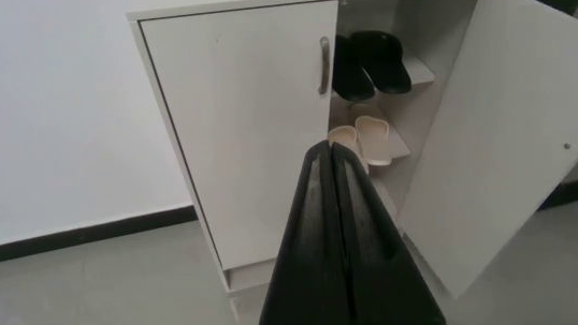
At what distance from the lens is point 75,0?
2.163 feet

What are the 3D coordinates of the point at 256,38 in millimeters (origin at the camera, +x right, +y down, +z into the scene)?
(-43, -164, 468)

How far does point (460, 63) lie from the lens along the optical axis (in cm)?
63.9

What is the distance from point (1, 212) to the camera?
0.953 meters

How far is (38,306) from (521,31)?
1.282 meters

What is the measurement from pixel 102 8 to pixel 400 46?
0.581m

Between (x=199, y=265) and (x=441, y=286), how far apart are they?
0.716 m

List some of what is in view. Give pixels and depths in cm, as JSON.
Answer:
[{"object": "open door", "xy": [518, 132], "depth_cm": 59.6}]

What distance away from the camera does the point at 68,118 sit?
2.659 ft

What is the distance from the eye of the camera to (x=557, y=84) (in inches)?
20.30

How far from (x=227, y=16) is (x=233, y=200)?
35.7cm

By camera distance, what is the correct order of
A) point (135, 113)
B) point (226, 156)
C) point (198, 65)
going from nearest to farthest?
point (198, 65)
point (226, 156)
point (135, 113)

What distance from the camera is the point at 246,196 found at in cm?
69.4

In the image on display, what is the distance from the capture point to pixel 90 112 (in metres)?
0.813

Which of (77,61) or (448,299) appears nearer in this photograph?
(77,61)

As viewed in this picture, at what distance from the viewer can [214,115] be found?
53.5 centimetres

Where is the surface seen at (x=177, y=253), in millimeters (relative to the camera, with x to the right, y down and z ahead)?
(-337, 277, 1078)

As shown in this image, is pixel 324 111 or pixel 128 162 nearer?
pixel 324 111
